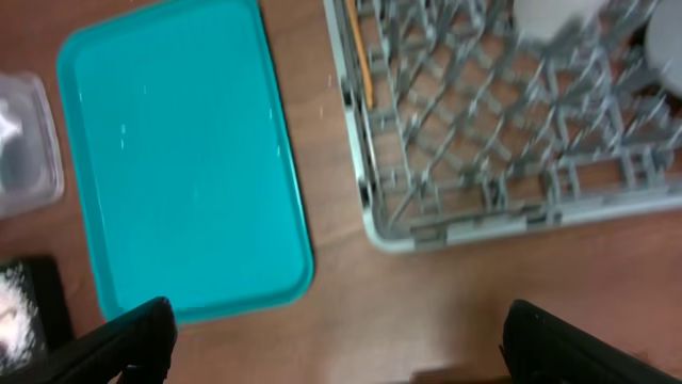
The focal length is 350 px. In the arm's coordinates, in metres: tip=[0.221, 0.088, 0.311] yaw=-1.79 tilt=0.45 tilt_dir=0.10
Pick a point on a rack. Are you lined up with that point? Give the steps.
Rack: pixel (480, 139)
Where the gripper would land: (374, 229)
Error right in the image ~ 0.112 m
Error up in the image ~ 0.094 m
Image right, in the arm's axes = (cos(yaw), sin(yaw)) = (cos(-1.79), sin(-1.79)) = (-0.217, -0.976)
Image up, in the arm's axes = (-sin(yaw), cos(yaw)) = (0.976, -0.217)
Move = error right * image right + error up * image up = 0.112 * (-0.217, -0.976) + 0.094 * (0.976, -0.217) = (0.067, -0.130) m
Target = tip + move = (0.221, 0.088) + (0.067, -0.130) = (0.288, -0.042) m
Distance to move = sqrt(0.067**2 + (-0.130)**2) = 0.146 m
Lined up (within 0.02 m)? 0.146 >= 0.02, so no
